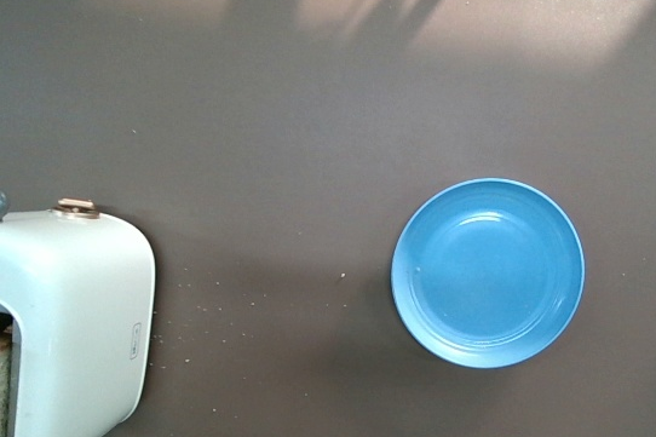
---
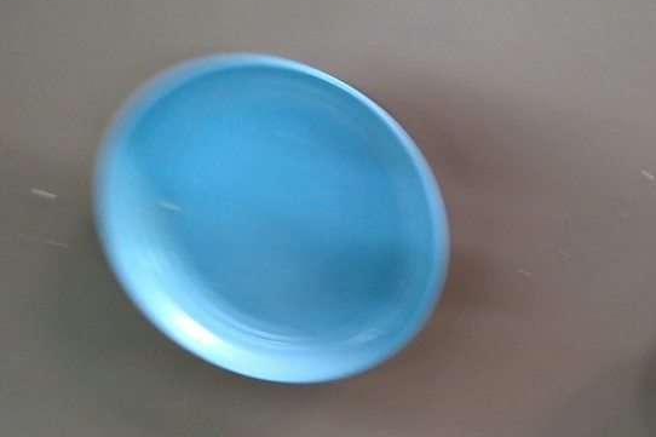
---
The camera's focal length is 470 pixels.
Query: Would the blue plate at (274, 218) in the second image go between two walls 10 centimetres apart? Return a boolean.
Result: false
